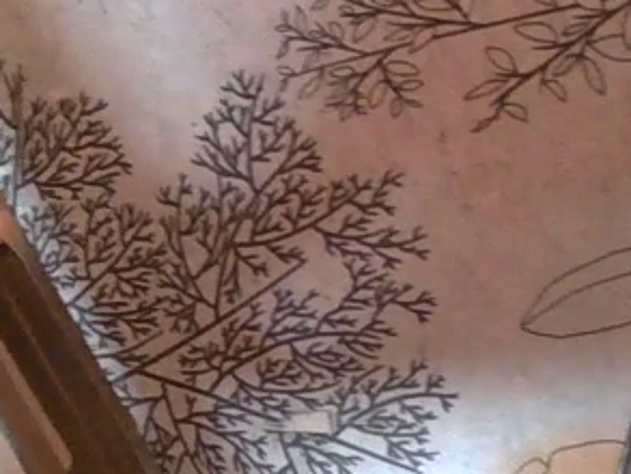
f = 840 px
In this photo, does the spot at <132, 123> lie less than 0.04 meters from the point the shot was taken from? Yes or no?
no
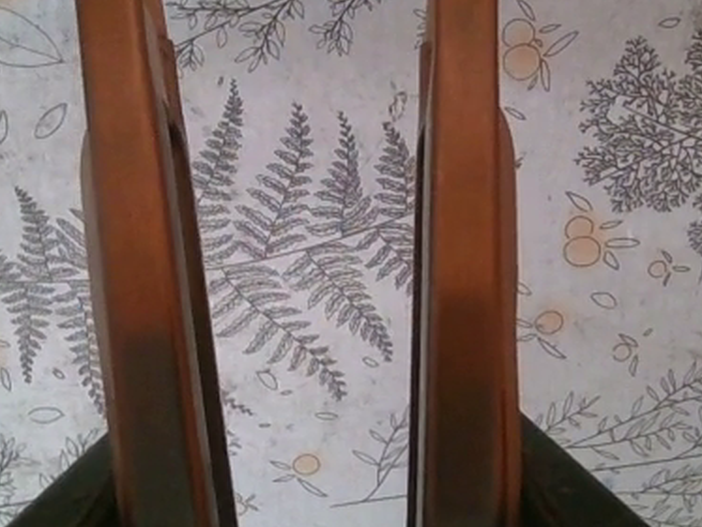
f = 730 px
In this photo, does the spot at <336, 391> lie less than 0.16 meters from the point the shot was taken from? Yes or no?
no
